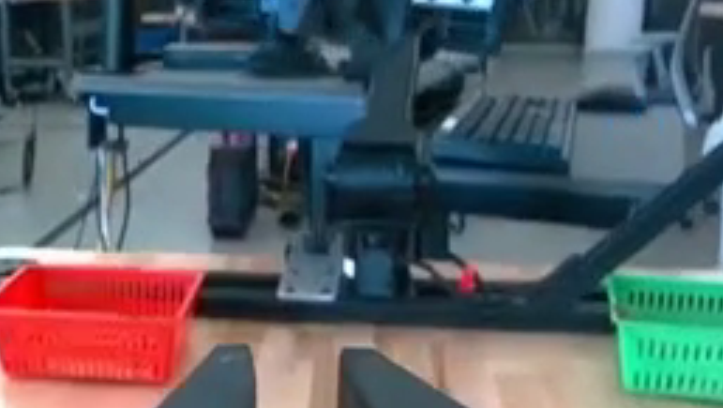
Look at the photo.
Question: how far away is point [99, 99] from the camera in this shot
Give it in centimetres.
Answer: It's roughly 122.5 cm from the lens.

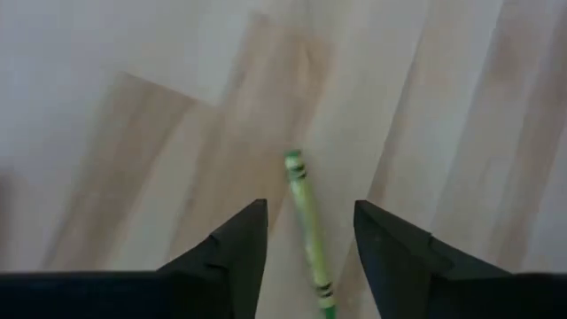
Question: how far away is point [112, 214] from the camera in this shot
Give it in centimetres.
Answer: It's roughly 11.8 cm from the lens.

